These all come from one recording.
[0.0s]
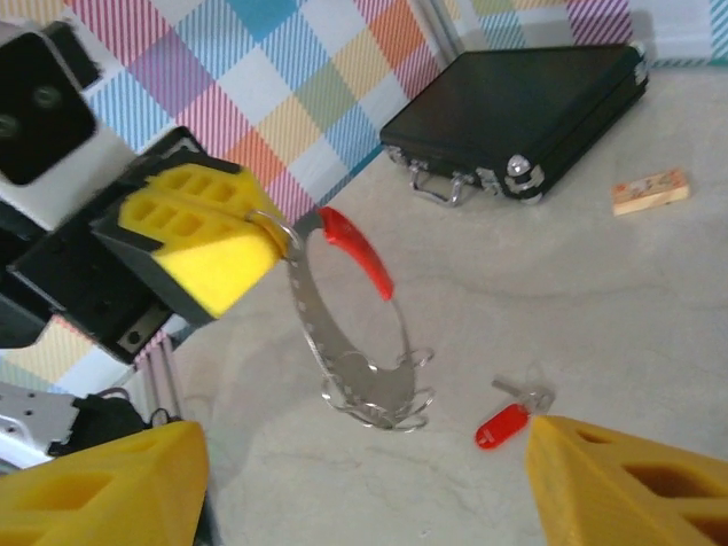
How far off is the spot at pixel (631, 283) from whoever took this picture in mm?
380 millimeters.
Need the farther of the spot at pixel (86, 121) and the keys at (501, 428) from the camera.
The keys at (501, 428).
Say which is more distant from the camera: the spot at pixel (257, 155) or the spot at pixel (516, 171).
The spot at pixel (257, 155).
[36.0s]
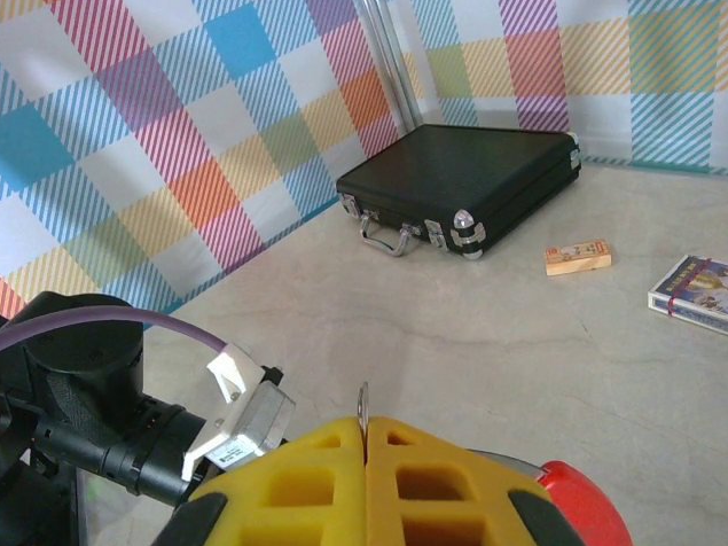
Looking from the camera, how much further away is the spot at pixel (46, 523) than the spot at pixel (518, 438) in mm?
79 millimeters.
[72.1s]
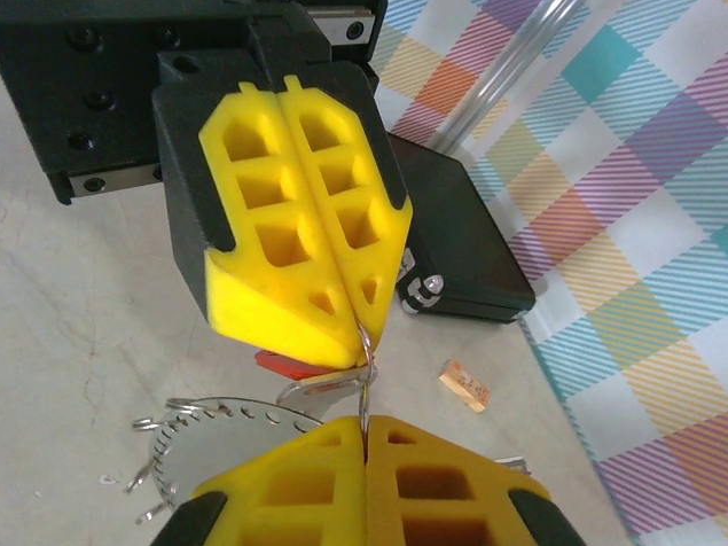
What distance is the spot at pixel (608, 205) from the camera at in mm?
639 millimeters.
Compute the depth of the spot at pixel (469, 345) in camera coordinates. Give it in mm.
575 millimeters.
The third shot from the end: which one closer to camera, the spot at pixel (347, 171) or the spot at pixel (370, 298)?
The spot at pixel (370, 298).
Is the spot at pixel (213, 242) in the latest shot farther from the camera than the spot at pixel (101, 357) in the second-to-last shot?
No.
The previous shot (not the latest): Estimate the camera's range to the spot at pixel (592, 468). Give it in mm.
300 millimeters.
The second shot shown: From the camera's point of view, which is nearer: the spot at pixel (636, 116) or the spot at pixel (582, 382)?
The spot at pixel (582, 382).
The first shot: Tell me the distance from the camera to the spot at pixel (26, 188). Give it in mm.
164 millimeters.
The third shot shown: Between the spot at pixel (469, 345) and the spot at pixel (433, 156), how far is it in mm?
309 millimeters.
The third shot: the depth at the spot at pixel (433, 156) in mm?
712 millimeters.
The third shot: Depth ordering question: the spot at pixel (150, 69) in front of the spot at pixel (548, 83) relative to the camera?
Yes.
